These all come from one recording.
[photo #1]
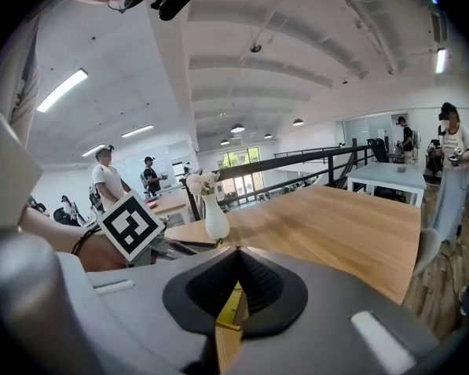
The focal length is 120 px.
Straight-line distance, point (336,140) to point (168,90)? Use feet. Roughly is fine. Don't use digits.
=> Twenty-two feet.
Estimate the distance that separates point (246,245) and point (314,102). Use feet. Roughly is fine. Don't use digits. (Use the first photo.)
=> Twenty-two feet.
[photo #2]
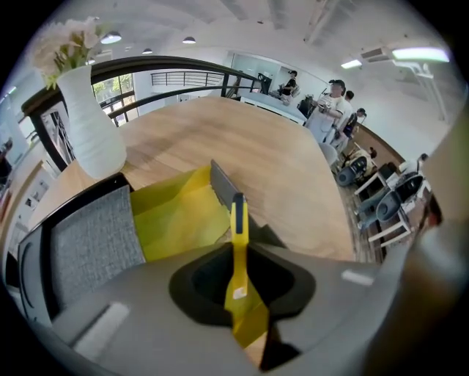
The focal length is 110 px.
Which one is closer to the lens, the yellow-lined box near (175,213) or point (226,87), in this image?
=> The yellow-lined box near (175,213).
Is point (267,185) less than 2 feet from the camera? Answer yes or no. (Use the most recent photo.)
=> Yes.
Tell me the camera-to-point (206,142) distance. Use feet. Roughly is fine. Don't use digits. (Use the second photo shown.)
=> One foot.
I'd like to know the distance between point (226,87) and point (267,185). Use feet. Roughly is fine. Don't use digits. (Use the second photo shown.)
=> Five feet.
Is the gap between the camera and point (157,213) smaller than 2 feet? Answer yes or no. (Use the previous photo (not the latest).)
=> No.
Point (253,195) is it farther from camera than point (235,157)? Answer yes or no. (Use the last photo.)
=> No.
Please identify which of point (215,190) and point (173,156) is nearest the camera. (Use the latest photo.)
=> Point (215,190).
